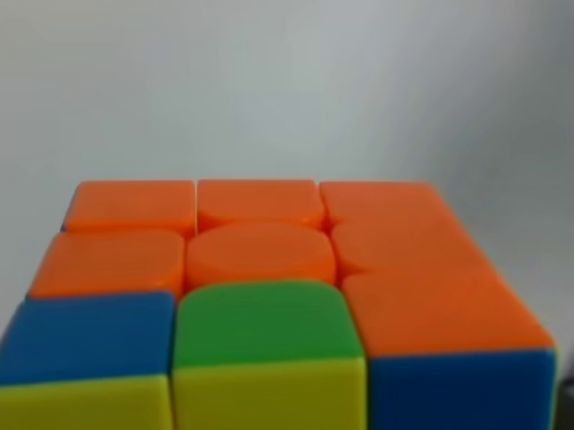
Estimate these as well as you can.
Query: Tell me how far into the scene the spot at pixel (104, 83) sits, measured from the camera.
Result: 12.5 inches
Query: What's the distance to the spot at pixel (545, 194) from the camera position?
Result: 15.9 inches
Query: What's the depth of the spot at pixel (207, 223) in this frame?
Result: 4.5 inches
